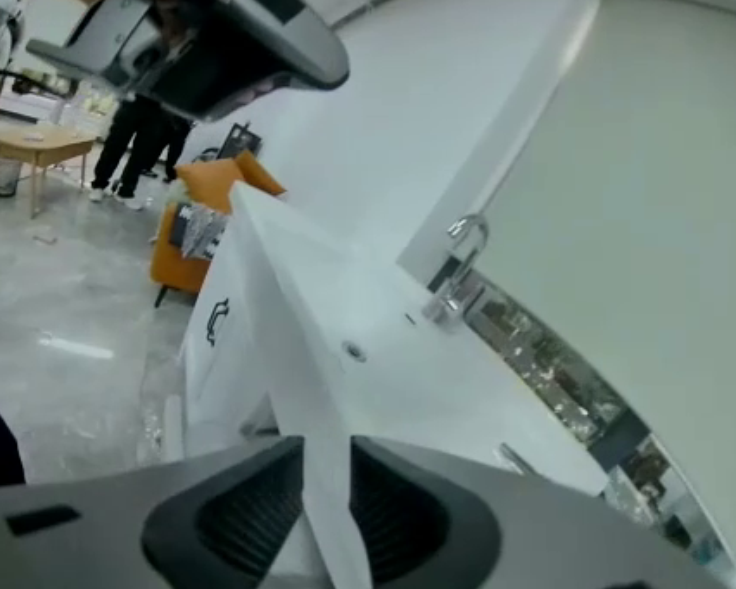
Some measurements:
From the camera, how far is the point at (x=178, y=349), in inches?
About 36.9 inches from the camera.
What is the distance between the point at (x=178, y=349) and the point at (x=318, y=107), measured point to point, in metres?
Straight line: 1.918 metres.
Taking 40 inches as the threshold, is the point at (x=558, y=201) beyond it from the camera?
no
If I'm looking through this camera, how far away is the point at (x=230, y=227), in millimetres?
Estimated at 662 millimetres.
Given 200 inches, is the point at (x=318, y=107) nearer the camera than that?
yes
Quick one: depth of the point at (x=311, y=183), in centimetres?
The point at (x=311, y=183) sits about 144.4 centimetres away.
